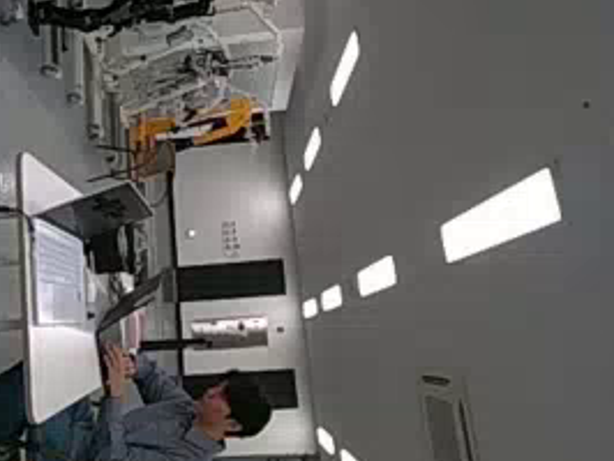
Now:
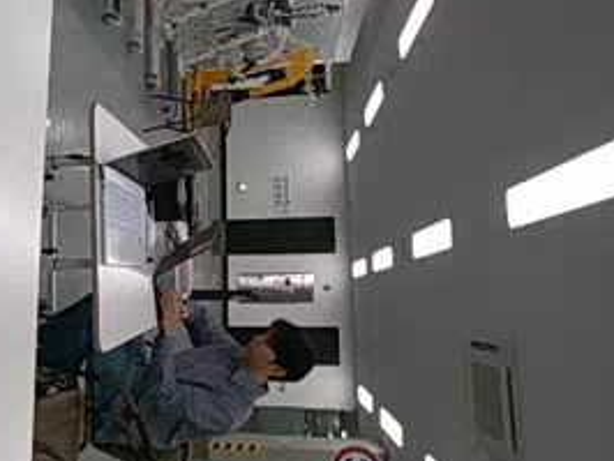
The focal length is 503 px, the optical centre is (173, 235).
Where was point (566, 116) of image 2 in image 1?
[488, 154]
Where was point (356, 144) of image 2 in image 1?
[298, 188]
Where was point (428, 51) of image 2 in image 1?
[359, 99]
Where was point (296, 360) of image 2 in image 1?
[251, 414]
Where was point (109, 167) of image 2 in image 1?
[40, 218]
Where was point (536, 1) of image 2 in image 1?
[450, 51]
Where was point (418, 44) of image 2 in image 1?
[349, 92]
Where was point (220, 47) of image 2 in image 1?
[161, 97]
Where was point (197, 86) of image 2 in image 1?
[141, 136]
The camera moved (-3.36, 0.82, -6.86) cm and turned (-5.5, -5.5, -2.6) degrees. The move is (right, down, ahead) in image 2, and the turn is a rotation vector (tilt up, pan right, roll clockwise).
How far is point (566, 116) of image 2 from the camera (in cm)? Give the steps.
In image 1: (488, 154)
Lens distortion: small
Corrected for the turn = (488, 154) rotated by (5.5, 5.5, 2.6) degrees = (572, 113)
Disparity in x = 572 − 566 = 6 px, too small to triangulate
Depth ≈ 267.7 cm
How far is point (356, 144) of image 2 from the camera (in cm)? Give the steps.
In image 1: (298, 188)
Lens distortion: small
Corrected for the turn = (298, 188) rotated by (5.5, 5.5, 2.6) degrees = (356, 144)
Disparity in x = 356 − 356 = 0 px, too small to triangulate
Depth ≈ 708.4 cm
